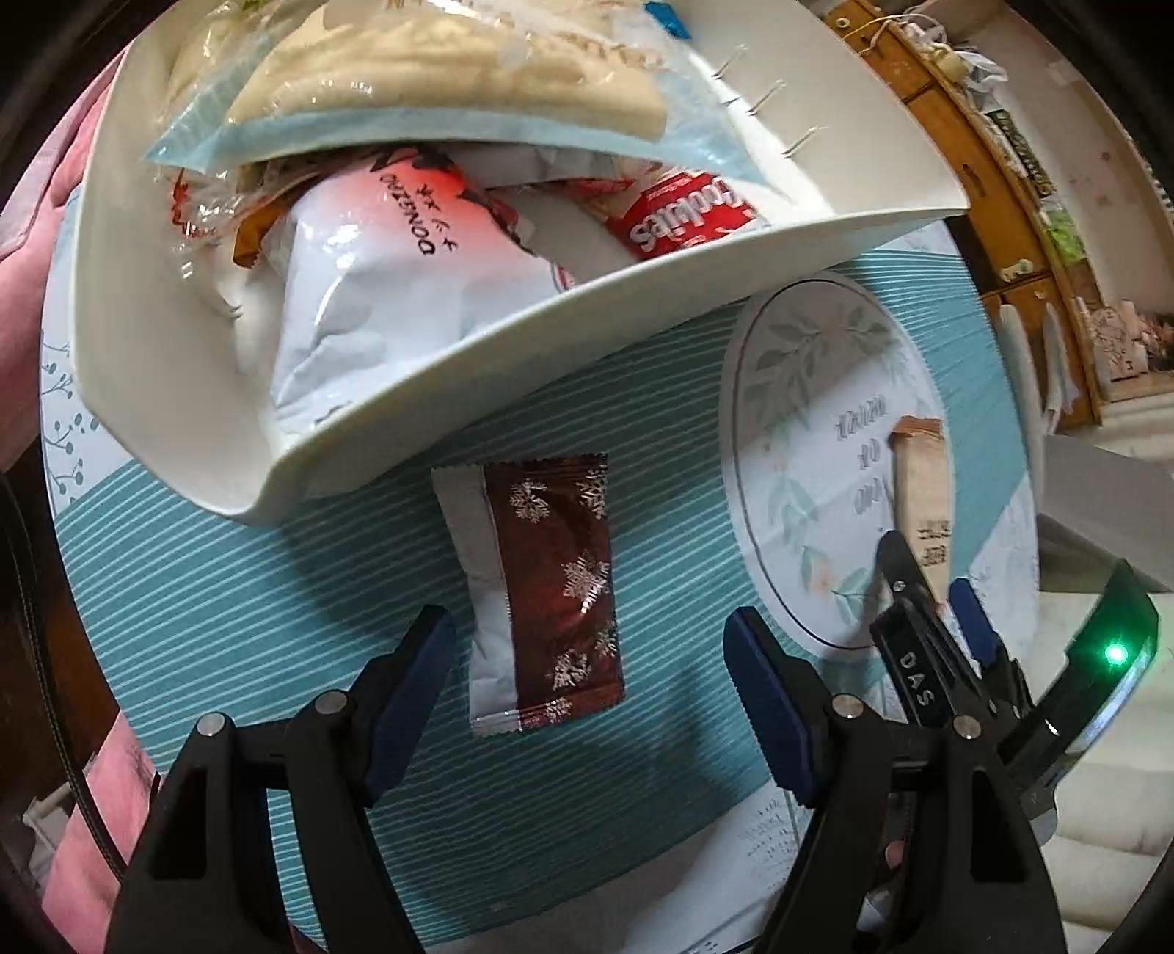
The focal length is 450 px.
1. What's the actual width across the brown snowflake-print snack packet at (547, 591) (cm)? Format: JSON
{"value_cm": 4.1}
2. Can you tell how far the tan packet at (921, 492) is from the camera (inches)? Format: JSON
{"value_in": 7.2}
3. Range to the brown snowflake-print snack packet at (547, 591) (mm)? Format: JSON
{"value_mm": 124}
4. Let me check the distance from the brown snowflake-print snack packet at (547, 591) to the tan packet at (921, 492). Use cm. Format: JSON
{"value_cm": 19.2}
